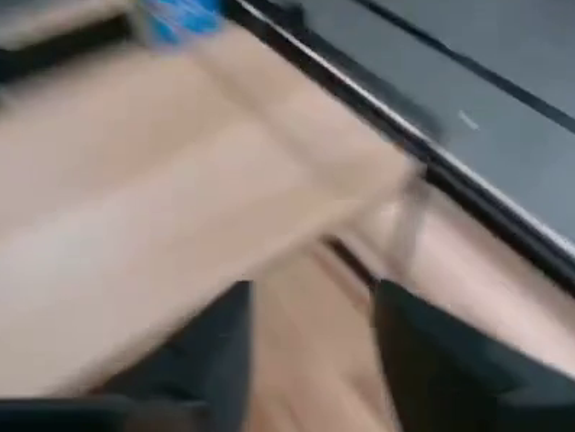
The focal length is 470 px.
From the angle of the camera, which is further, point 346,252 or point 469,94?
point 469,94

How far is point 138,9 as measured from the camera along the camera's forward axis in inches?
20.01

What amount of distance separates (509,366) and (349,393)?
278 mm

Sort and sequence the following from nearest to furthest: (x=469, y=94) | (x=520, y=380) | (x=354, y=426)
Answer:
(x=520, y=380) < (x=354, y=426) < (x=469, y=94)

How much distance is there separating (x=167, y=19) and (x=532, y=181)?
1464mm

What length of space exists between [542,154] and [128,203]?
1.763 metres

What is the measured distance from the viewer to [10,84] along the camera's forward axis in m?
0.560

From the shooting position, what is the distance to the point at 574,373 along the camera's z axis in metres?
0.330

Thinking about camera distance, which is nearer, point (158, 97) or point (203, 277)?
point (203, 277)

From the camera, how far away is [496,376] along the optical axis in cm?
6.3

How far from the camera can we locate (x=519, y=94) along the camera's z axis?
6.242 feet

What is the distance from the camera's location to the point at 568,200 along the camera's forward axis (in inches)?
61.13

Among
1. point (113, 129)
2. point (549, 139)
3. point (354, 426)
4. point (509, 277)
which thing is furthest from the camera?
point (549, 139)

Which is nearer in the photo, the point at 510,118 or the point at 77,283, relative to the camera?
the point at 77,283

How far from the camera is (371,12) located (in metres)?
2.327

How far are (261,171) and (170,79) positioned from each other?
0.357 ft

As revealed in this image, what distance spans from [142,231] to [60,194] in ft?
0.184

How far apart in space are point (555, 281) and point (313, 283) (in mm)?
189

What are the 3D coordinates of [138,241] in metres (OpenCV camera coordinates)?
(-0.074, 0.013, 0.230)

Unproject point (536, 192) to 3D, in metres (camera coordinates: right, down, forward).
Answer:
(0.828, -0.079, 1.578)

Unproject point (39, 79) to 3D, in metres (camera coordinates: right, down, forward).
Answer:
(-0.304, -0.168, 0.565)

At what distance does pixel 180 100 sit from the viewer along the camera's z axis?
0.975ft

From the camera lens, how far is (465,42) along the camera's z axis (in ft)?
7.024
